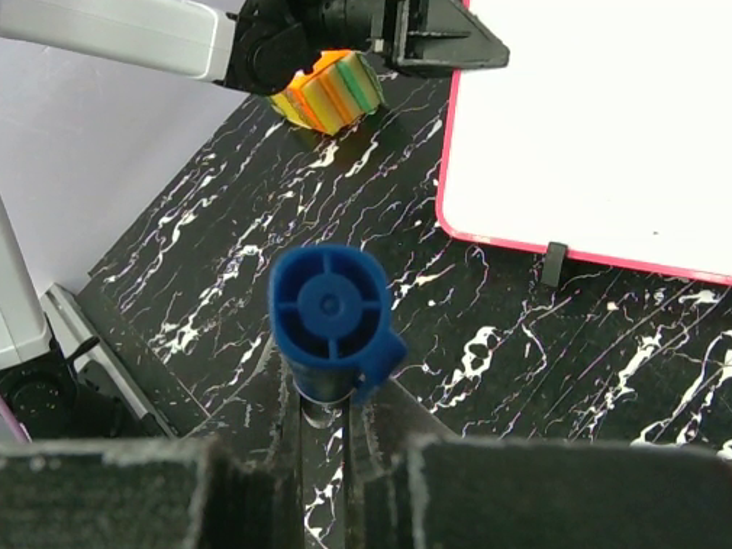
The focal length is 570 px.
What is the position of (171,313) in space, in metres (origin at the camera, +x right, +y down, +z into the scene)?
(-0.218, 0.044, 0.623)

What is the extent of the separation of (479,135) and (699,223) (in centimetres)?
16.1

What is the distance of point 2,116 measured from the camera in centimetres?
65.2

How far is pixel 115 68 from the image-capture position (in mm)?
714

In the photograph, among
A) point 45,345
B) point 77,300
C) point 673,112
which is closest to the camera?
point 673,112

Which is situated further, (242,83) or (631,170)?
(242,83)

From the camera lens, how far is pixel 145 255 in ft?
2.33

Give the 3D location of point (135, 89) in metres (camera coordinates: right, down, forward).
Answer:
(-0.310, -0.249, 0.740)

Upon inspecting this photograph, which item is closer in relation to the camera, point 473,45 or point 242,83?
point 473,45

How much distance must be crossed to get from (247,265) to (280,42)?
242 mm

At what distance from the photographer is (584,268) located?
1.411 ft

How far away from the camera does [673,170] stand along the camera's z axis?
0.37 m

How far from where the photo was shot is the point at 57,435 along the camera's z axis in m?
0.47

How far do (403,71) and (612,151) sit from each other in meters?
0.17

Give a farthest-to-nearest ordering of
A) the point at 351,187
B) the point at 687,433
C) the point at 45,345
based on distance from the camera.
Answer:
the point at 351,187
the point at 45,345
the point at 687,433

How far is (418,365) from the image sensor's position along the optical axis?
0.45m

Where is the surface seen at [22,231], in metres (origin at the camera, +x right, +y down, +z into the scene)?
(-0.453, -0.057, 0.717)

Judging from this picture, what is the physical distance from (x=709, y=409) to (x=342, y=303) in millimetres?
351

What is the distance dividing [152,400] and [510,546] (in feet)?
1.94

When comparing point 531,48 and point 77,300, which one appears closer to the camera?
point 531,48

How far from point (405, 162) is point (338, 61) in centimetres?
13.6

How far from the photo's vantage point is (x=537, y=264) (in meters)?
0.45

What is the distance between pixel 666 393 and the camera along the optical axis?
36.0cm
